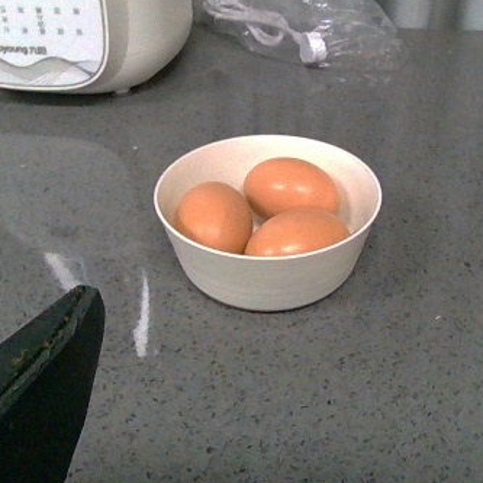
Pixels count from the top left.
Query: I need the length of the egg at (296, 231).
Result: 49 mm
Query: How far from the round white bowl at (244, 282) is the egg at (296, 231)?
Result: 34 mm
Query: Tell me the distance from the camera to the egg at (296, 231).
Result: 278 mm
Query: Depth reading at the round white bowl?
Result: 270 mm
